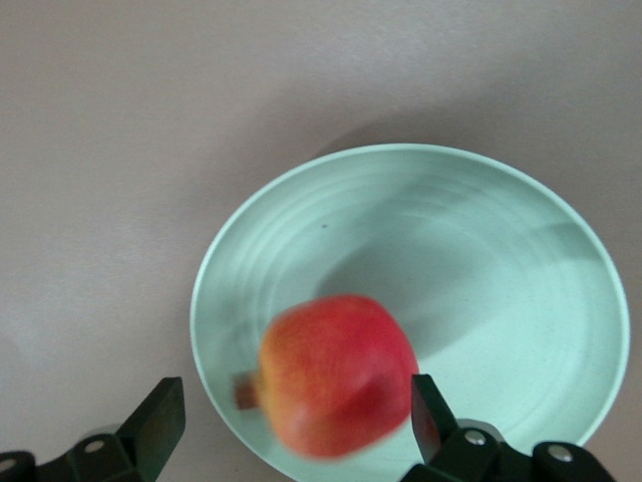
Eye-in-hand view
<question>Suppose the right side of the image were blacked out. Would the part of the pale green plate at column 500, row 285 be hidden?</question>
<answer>yes</answer>
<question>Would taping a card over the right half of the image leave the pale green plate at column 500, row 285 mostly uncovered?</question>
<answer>no</answer>
